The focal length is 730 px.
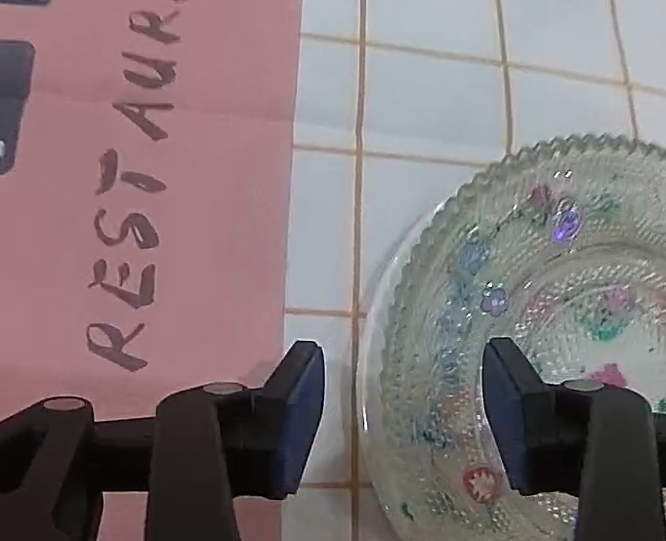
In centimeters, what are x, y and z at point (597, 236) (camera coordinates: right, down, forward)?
(7.3, -0.8, 19.2)

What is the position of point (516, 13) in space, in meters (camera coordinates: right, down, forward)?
(0.064, -0.090, 0.238)

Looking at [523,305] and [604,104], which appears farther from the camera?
[604,104]

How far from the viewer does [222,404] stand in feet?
0.343

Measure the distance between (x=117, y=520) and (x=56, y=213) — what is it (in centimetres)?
8.4

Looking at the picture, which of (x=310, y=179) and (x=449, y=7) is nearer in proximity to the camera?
(x=310, y=179)

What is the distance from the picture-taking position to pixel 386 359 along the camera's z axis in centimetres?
17.6

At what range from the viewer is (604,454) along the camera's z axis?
0.082 meters

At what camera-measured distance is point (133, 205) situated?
198 mm

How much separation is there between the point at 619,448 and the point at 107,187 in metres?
0.157

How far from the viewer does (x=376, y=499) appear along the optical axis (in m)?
0.193

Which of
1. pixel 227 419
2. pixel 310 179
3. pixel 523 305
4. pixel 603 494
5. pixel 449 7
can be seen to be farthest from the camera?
pixel 449 7

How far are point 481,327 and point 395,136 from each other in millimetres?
68

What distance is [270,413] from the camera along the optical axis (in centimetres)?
10.7

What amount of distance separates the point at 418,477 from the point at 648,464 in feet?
0.336

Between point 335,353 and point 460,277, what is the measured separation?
0.042 metres

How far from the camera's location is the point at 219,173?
0.673 ft

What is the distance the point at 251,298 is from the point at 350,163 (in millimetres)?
50

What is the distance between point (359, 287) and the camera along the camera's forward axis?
0.207m

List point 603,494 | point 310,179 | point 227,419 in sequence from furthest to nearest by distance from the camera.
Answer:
point 310,179
point 227,419
point 603,494

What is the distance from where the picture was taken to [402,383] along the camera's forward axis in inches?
6.97

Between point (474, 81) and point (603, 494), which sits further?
point (474, 81)

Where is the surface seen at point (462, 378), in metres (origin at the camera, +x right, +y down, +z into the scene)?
(0.032, 0.028, 0.182)
